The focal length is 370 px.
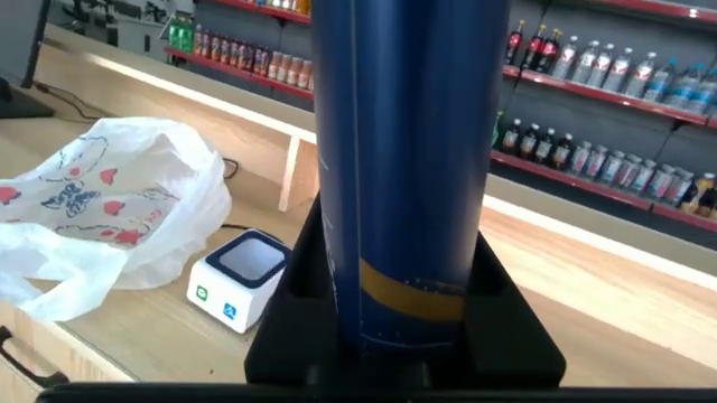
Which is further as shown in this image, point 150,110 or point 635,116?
point 635,116

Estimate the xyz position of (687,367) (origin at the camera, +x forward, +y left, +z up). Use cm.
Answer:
(55.8, -50.4, -25.4)

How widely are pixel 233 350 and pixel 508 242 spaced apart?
1.533 ft

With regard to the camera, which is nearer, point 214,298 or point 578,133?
point 214,298

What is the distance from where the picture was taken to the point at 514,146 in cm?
204.4

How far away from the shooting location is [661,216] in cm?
189.3

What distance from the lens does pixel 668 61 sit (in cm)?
175.7

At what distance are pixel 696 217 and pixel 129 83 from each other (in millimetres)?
2365

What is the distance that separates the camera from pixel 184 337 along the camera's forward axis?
41.3 centimetres

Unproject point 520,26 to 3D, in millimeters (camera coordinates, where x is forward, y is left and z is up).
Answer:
(2047, -916, 991)

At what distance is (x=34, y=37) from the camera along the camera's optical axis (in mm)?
729

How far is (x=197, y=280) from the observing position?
44.7 centimetres

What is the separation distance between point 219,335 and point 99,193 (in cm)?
30.6

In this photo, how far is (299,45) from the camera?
2.59m

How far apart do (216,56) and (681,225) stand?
300.3cm

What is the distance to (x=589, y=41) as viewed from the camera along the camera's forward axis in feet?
6.41

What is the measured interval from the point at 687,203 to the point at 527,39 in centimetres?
116.3

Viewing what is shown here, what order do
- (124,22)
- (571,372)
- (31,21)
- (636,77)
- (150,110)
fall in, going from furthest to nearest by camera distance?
(124,22) → (636,77) → (150,110) → (31,21) → (571,372)

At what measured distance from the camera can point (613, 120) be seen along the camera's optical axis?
1950 mm

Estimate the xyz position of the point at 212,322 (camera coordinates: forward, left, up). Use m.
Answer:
(0.442, 0.176, -0.147)

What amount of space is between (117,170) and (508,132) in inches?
77.27

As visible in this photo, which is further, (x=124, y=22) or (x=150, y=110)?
(x=124, y=22)

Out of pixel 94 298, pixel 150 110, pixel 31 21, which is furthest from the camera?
pixel 150 110
